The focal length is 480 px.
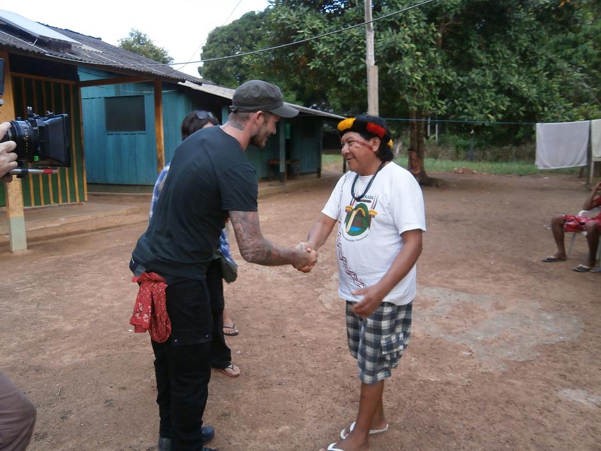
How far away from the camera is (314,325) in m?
4.18

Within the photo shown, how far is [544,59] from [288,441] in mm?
13432

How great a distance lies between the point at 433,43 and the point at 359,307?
37.0 ft

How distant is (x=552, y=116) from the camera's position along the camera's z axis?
504 inches

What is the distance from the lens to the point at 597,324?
410 cm

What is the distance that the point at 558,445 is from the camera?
2.48m

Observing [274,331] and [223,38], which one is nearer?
[274,331]

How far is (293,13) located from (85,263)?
8770 millimetres

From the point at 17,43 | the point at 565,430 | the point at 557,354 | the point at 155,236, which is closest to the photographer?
the point at 155,236

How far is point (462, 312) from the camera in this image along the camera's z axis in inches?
175

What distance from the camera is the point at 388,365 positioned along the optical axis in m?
2.30

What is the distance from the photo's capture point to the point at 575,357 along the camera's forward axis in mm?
3498

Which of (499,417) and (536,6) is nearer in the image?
(499,417)

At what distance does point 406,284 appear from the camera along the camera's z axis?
2279 mm

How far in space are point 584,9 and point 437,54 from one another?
4.68 m

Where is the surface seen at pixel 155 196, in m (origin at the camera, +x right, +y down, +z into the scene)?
(-0.96, -0.19, 3.20)

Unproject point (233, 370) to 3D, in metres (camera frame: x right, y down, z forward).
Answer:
(-0.45, 0.98, 3.25)

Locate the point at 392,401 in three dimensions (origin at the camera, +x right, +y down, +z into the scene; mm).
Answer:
(558, 1070, 2926)

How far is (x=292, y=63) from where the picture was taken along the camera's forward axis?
13367 millimetres

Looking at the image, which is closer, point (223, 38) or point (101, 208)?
point (101, 208)

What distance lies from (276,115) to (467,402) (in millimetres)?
2047

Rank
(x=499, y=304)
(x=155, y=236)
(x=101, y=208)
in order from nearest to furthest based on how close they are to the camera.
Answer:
(x=155, y=236) → (x=499, y=304) → (x=101, y=208)

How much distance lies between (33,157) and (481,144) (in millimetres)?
28982
